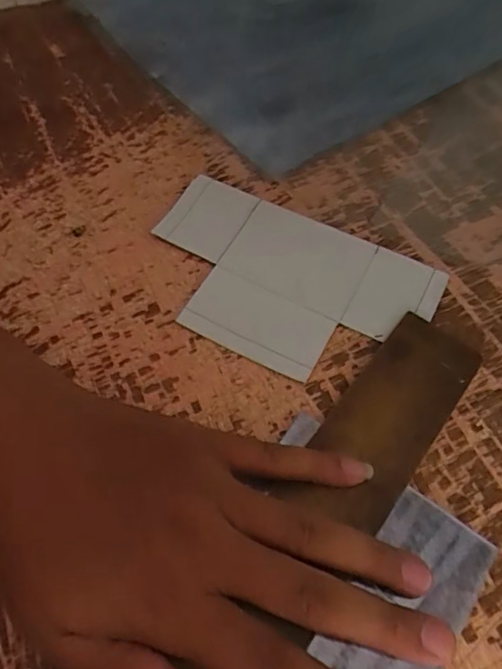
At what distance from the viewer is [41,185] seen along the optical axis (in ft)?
1.11

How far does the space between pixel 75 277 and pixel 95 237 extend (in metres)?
0.03

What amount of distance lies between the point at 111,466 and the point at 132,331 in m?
0.10

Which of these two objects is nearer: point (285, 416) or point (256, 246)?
point (285, 416)

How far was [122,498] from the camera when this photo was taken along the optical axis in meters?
0.20

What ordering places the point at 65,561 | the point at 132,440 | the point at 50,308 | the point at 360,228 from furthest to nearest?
the point at 360,228 > the point at 50,308 > the point at 132,440 > the point at 65,561

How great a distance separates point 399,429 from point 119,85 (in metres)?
0.33

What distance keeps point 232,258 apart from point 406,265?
102mm

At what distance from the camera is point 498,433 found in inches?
10.50

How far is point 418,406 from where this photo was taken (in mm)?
259

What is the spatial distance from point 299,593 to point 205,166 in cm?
26.8

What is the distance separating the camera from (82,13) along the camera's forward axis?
1.431 feet

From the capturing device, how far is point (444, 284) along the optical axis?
30.9 centimetres

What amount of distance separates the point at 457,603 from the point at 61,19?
0.50 metres

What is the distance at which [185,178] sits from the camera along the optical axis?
13.74 inches

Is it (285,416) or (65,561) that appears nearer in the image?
(65,561)

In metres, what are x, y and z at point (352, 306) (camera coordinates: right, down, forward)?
(0.057, -0.016, 0.297)

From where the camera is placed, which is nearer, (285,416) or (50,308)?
(285,416)

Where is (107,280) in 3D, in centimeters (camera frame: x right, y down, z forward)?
(-8.2, -3.1, 30.2)

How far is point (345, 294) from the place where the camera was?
30.1cm

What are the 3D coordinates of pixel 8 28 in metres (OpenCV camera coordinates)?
(-0.199, -0.251, 0.433)

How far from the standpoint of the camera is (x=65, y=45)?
0.42 meters

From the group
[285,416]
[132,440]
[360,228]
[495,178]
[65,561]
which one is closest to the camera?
[65,561]
